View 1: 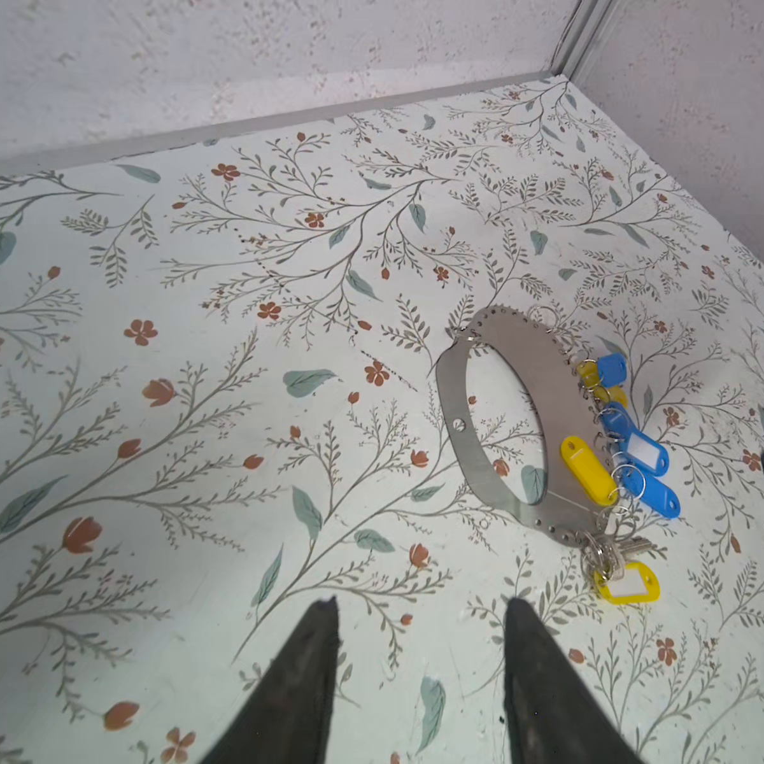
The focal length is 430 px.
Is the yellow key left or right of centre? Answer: right
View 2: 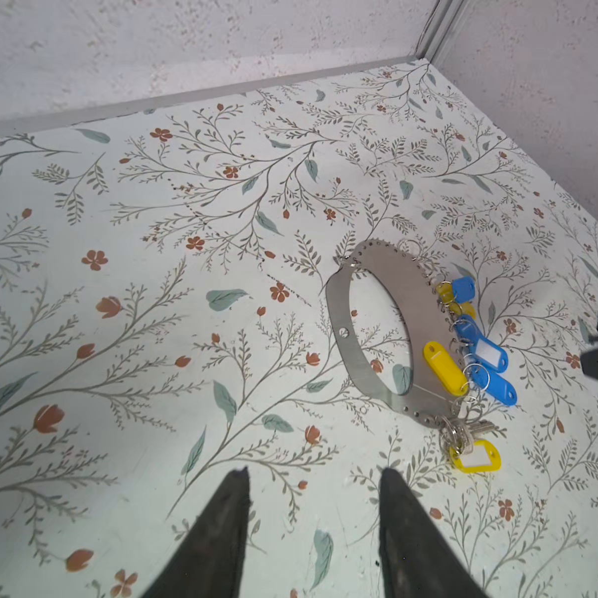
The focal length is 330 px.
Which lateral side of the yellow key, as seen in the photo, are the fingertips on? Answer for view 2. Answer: left
